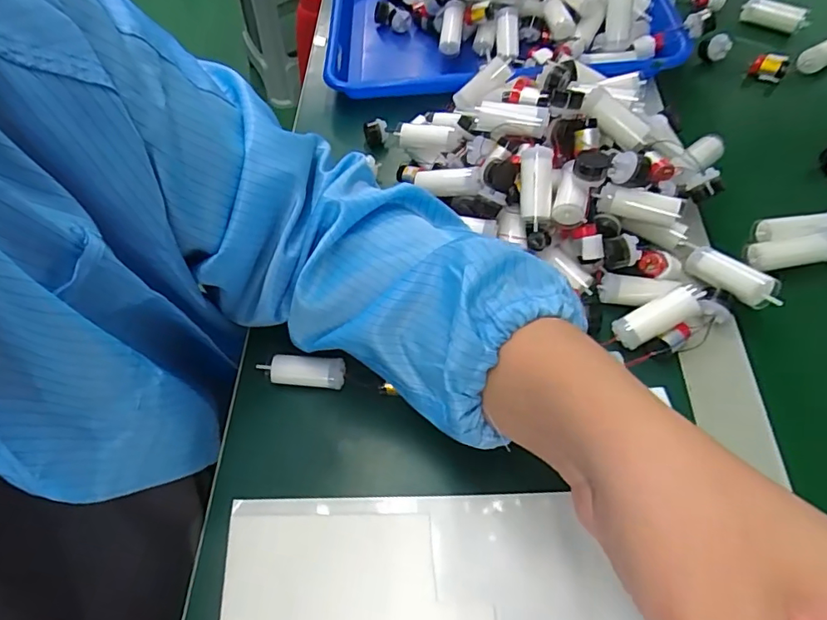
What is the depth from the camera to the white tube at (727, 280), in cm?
33.6
